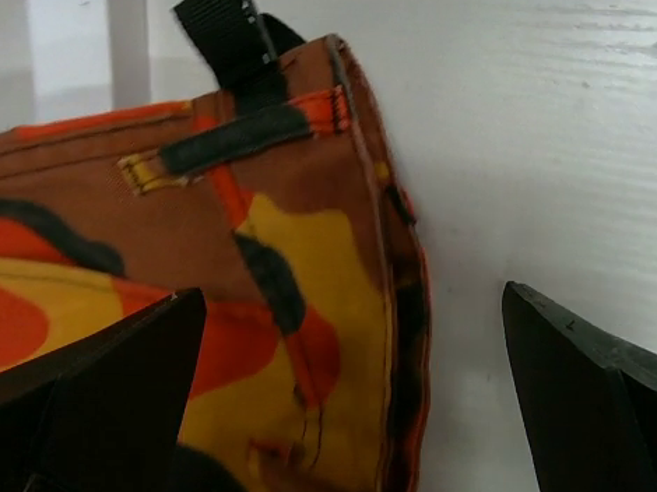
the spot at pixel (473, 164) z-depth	14.8 cm
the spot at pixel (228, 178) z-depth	14.8 cm
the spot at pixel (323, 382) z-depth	15.7 cm
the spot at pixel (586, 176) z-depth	13.7 cm
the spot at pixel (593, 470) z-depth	9.0 cm
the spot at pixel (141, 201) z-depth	15.8 cm
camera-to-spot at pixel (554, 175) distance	14.0 cm
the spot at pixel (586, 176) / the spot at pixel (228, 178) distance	9.3 cm
